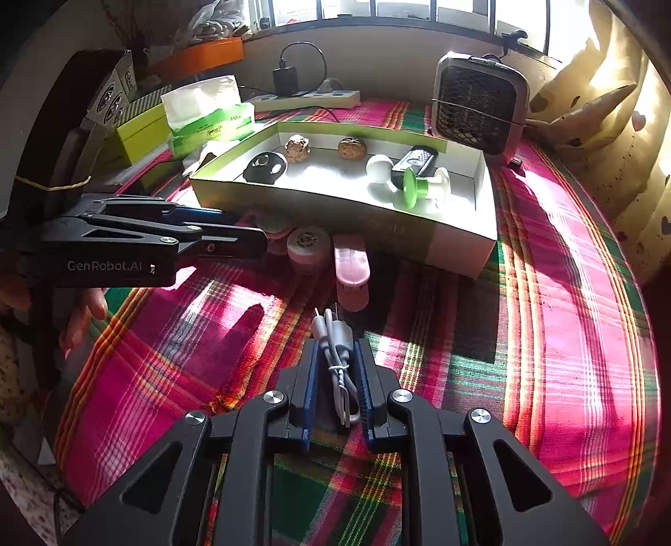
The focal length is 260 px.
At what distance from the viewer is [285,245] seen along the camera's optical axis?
17.1cm

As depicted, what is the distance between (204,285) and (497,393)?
192 millimetres

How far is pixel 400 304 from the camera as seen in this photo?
14.5 centimetres

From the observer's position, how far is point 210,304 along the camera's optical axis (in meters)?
0.153

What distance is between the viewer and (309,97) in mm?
407

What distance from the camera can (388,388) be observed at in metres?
0.084

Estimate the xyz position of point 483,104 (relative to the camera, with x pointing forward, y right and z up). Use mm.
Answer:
(201, 168, 198)

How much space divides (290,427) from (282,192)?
14.0 centimetres

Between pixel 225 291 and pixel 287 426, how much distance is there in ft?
0.366

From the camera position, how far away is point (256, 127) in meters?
0.368

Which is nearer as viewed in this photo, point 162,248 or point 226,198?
point 162,248

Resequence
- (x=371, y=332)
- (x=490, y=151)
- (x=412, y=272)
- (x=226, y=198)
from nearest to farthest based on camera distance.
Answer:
(x=371, y=332), (x=412, y=272), (x=226, y=198), (x=490, y=151)

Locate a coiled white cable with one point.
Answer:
(335,348)

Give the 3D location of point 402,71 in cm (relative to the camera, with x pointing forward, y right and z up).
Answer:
(43.3, 15.9, 48.3)

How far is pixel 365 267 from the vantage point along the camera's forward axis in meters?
0.133

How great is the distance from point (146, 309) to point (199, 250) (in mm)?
90

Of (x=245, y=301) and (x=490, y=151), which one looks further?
(x=490, y=151)

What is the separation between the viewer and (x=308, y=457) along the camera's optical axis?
9.7cm
